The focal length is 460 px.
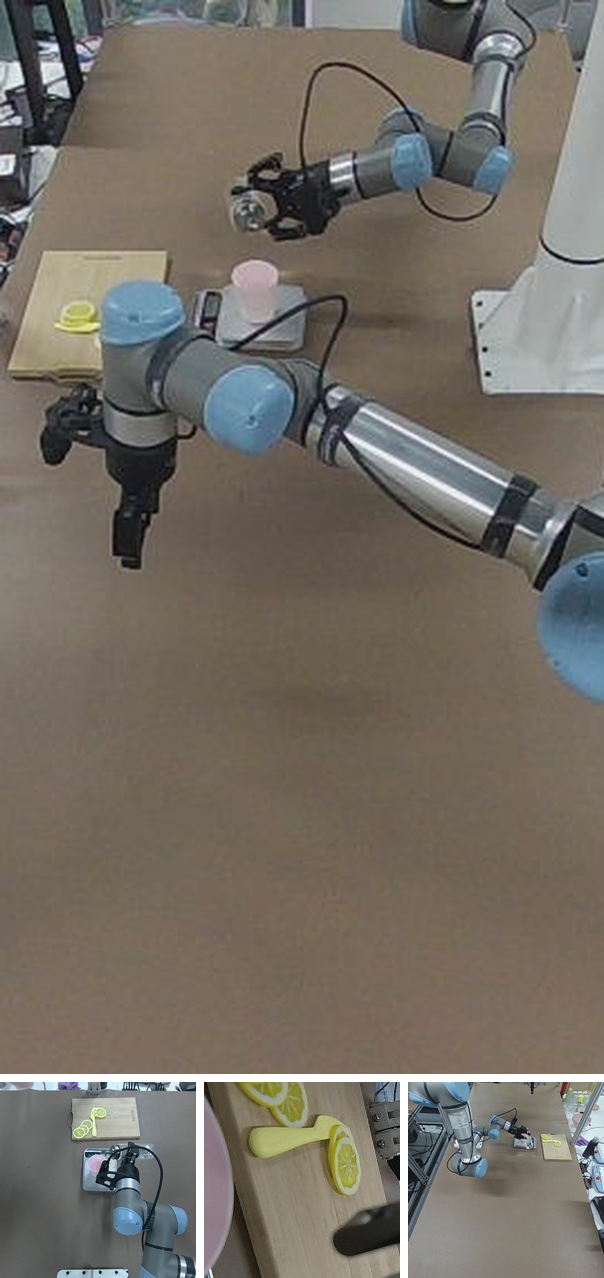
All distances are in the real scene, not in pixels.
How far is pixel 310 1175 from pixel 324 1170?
0.028 metres

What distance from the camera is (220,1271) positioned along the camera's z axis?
1.054 feet

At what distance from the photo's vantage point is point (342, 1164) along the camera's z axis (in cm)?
44.2

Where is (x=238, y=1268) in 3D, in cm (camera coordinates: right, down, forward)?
(-4.5, 6.3, 33.6)

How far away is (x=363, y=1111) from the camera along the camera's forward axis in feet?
1.740

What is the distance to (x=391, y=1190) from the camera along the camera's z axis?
0.585 metres

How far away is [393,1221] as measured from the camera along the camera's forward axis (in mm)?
158

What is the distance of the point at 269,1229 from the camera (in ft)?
1.139

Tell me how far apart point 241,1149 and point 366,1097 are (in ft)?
0.898

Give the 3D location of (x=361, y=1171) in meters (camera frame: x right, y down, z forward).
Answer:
(0.064, -0.009, 0.497)

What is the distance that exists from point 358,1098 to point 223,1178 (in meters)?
0.390

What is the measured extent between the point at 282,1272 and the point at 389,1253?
0.680ft

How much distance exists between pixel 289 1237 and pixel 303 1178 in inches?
2.29

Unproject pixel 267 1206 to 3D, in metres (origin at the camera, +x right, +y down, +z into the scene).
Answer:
(-0.025, 0.020, 0.350)

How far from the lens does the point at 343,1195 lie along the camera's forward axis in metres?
0.447

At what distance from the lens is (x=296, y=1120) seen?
398mm

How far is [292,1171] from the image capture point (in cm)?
38.6

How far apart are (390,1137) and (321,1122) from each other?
16.5 cm
